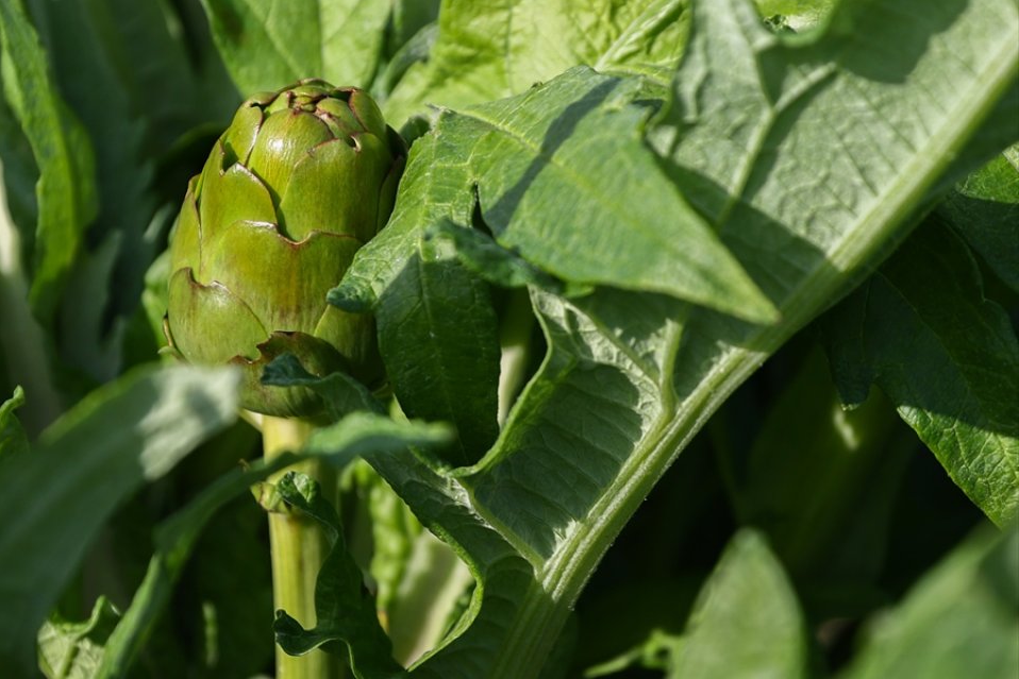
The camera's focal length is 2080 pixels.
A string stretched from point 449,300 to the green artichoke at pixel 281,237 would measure 0.053m.
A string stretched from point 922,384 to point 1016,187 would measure 0.065m.
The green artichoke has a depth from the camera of 0.606m.
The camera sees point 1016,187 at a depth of 0.618m.
